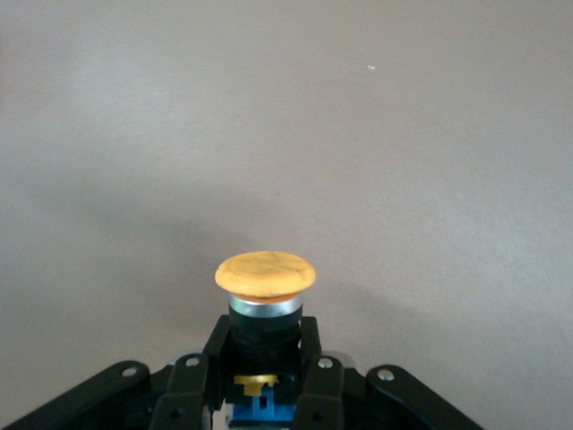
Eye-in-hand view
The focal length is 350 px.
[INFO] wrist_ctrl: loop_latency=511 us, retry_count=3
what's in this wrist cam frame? A black gripper at the bottom edge with a yellow-topped object with a silver band between its jaws, against a plain greyish surface.
Could you estimate how far the spot at (301, 415) is from the camera? Tell me briefly. I'd estimate 0.085 m.
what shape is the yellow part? Rounded, like a mushroom cap
How far from the camera would you say the point at (265, 274) is? Tell me briefly. Its depth is about 0.128 m.
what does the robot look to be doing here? Gripping or lining up on an object
Less than 0.2 m between the lens and the spot at (219, 215)? nope
Of the spot at (120, 367) and the spot at (354, 13), which one is farther from the camera? Tell me briefly. The spot at (354, 13).
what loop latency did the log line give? The loop latency was 511 us.
